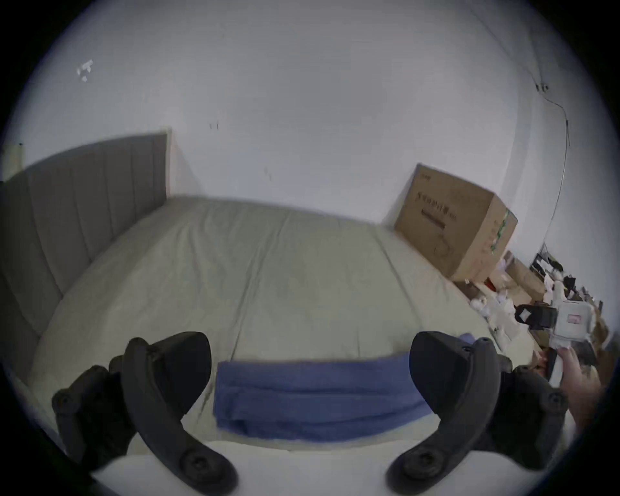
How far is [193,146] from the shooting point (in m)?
0.756

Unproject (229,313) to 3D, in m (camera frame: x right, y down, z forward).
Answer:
(-0.176, 0.141, 0.360)

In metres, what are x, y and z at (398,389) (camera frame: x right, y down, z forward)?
(0.179, 0.284, 0.270)

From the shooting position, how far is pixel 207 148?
0.784 metres

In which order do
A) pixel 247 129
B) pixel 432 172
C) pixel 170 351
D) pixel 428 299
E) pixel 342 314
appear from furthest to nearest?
pixel 432 172 > pixel 247 129 > pixel 428 299 > pixel 342 314 > pixel 170 351

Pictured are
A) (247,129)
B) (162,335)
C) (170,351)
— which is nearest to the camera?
(170,351)

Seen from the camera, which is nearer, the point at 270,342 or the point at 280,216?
the point at 270,342

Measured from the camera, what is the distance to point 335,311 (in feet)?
1.455

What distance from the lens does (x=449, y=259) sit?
30.79 inches

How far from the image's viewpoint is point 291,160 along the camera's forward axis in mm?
913

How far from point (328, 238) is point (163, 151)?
37.76 inches

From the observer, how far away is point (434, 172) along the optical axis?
0.901m

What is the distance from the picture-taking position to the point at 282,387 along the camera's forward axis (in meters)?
0.255

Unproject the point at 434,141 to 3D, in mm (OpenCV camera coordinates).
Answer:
(857, -740, 933)

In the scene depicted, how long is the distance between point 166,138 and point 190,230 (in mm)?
589

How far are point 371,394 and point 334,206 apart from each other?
0.996 m

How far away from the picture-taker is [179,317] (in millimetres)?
308

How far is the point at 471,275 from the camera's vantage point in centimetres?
77.7

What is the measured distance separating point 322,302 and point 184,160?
100.5 cm

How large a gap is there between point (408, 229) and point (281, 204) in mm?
842

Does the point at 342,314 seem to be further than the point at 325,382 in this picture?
Yes

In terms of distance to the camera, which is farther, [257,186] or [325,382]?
[257,186]

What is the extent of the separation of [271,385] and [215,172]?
99.8 cm
